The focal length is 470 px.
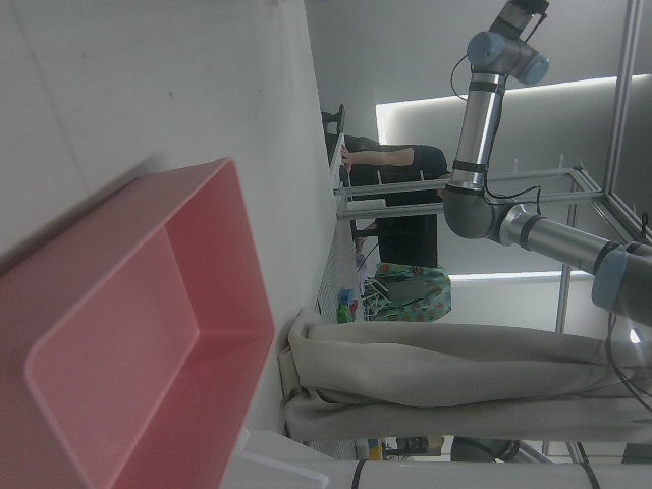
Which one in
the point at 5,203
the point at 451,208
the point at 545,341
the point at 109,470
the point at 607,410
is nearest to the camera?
the point at 5,203

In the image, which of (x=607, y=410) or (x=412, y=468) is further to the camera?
(x=607, y=410)

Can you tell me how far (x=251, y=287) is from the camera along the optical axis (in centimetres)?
56.5

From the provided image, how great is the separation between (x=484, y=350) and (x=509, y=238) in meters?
0.36

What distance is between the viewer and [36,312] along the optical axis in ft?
0.84

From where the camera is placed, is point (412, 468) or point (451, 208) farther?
point (451, 208)

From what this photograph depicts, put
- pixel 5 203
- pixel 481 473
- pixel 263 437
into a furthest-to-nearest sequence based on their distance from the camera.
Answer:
1. pixel 263 437
2. pixel 481 473
3. pixel 5 203

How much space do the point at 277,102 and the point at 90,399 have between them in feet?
2.59

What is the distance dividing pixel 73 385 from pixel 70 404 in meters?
0.01

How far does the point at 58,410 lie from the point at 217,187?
254 millimetres

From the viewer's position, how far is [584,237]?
1.05 metres

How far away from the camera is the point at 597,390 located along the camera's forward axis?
35.18 inches

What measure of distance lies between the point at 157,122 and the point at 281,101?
22.88 inches

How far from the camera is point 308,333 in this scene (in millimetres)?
1021

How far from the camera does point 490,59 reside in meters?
1.06

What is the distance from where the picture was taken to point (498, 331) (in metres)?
0.95

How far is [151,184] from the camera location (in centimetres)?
44.8

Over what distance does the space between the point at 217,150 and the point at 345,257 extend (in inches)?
47.41

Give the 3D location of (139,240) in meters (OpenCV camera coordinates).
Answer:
(-0.129, -0.001, 0.321)

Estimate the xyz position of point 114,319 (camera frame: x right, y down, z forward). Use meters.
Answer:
(-0.201, 0.072, 0.443)

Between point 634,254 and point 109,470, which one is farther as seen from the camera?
point 634,254

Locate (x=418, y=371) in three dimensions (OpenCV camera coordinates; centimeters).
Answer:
(17.0, 24.5, 89.1)

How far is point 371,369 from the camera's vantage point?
0.89 m
